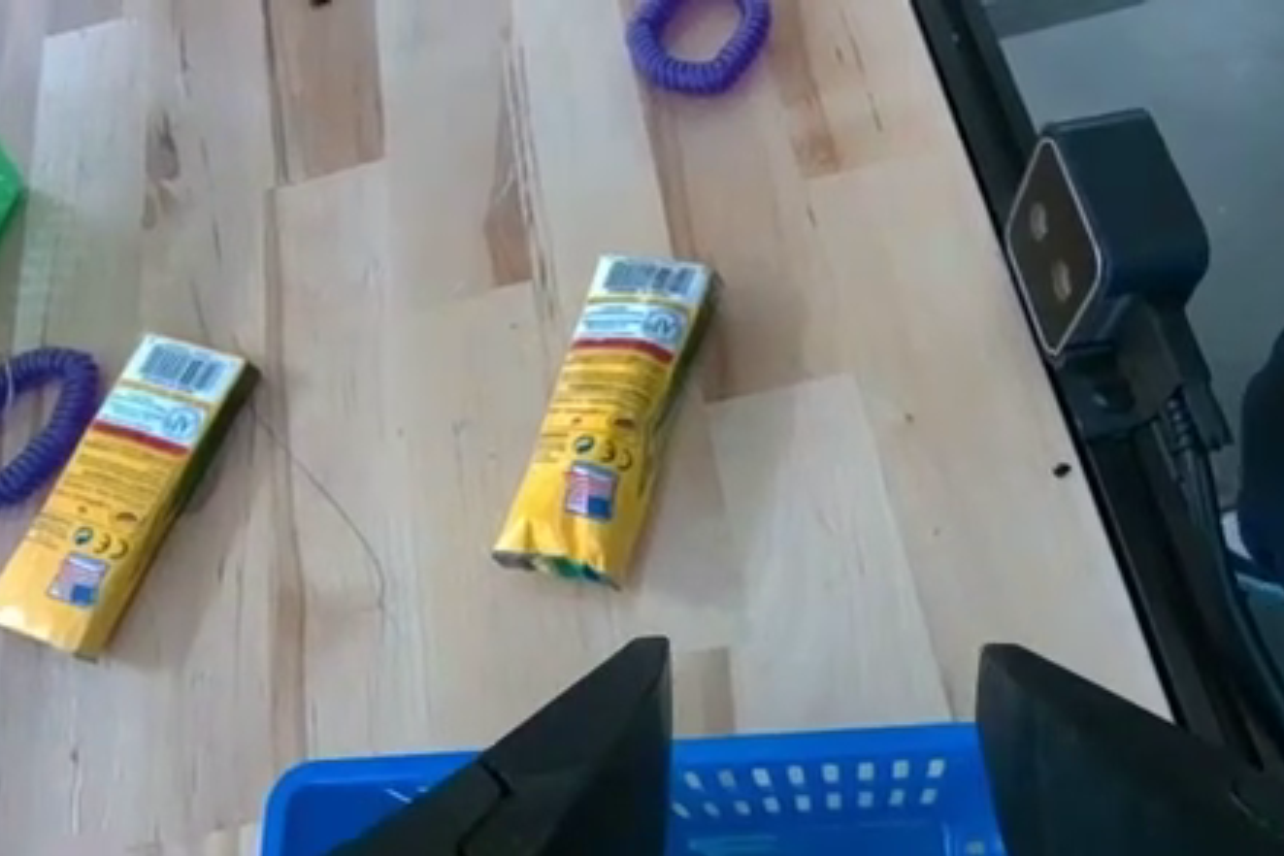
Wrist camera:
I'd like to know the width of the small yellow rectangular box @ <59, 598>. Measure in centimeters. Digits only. 3.5
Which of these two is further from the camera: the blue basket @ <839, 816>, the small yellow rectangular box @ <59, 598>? small yellow rectangular box
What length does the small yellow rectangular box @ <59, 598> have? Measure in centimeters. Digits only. 9.4
